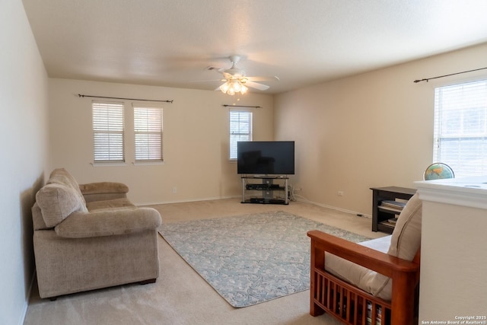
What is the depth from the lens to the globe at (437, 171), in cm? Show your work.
Opposite edges: (423, 174), (453, 171)
True size parallel to the image plane: about 34.7 cm
Size in the image = sqrt((453 - 423)^2 + (174 - 171)^2) = 30 px
Focal length: about 300 px
Depth = focal length * true size / size in the image = 300 * 34.7 / 30 = 347.0 cm
